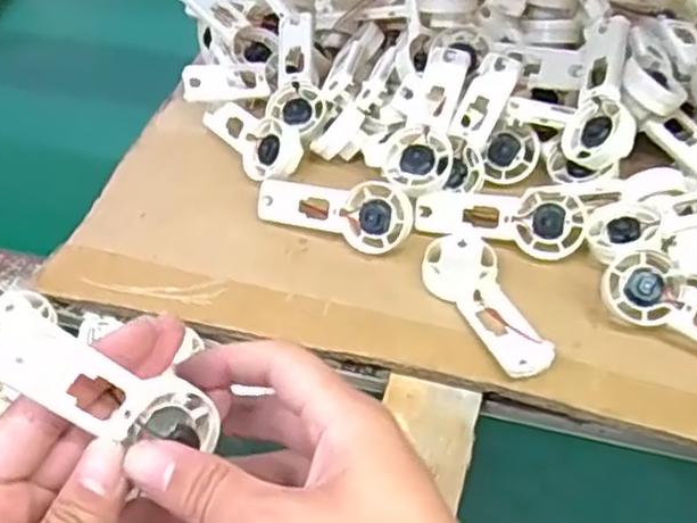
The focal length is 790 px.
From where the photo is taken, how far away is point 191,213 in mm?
493

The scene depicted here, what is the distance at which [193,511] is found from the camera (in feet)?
0.853

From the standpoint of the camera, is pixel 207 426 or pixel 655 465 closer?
pixel 207 426

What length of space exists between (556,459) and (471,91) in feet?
0.704

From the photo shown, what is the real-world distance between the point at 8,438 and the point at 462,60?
327 mm

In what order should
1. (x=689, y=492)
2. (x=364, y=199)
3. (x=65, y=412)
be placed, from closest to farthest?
1. (x=65, y=412)
2. (x=689, y=492)
3. (x=364, y=199)

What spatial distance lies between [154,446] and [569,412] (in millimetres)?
217

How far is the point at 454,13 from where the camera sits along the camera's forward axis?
527 mm

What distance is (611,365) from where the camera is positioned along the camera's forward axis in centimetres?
40.8

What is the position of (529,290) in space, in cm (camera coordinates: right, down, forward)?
(9.9, 1.6, 44.1)

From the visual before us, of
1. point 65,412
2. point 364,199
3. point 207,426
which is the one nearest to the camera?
point 65,412

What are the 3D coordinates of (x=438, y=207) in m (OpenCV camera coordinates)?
(0.052, -0.031, 0.459)

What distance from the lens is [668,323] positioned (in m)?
0.416

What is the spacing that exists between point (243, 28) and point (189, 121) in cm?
8.4

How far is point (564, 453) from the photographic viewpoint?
399mm

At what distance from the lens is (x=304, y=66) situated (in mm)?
530

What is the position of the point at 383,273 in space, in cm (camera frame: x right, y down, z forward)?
(2.0, 0.7, 44.7)

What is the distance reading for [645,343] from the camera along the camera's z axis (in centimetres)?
42.0

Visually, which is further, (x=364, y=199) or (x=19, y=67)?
(x=19, y=67)

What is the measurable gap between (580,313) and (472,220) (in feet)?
0.255

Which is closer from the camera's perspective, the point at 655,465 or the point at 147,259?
the point at 655,465

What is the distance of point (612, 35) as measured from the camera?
0.476 m

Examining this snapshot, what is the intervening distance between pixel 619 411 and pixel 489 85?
7.79 inches
